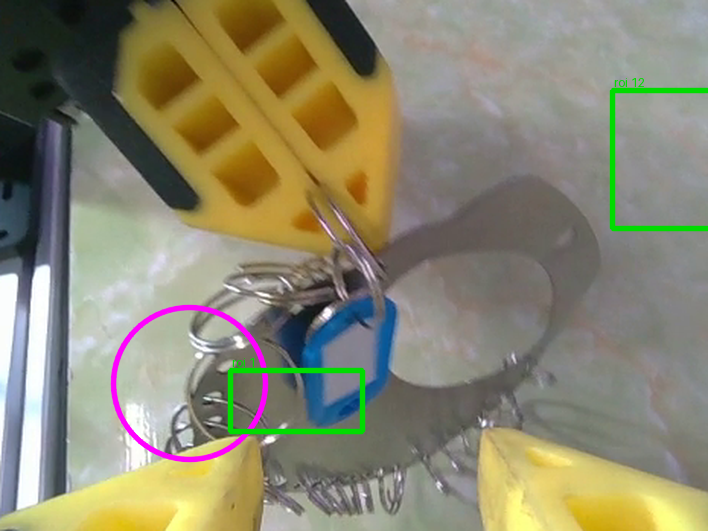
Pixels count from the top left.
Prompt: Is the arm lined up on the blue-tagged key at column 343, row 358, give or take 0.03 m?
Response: yep

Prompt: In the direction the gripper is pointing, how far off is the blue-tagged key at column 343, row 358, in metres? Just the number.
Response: 0.041

